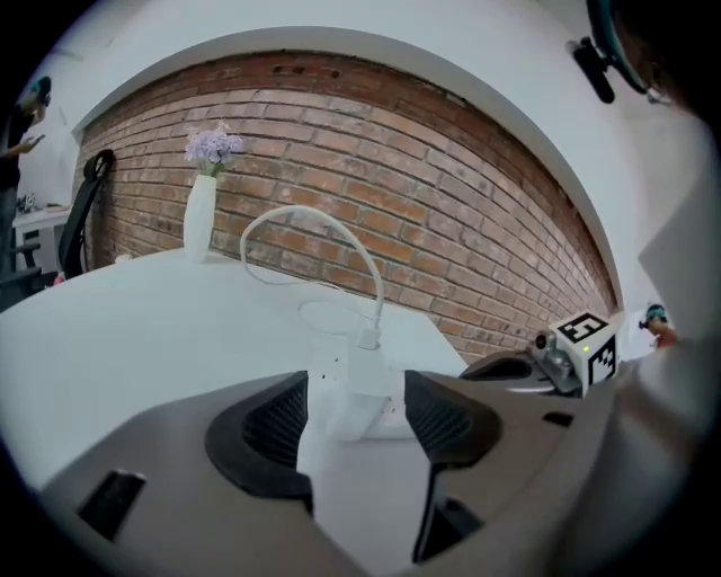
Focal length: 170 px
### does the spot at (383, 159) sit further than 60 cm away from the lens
no

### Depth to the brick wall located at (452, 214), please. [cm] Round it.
45 cm

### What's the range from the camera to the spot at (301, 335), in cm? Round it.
25 cm

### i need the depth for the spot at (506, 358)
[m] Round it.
0.17 m

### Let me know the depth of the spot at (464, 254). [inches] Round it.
19 in

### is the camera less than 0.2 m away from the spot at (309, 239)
no

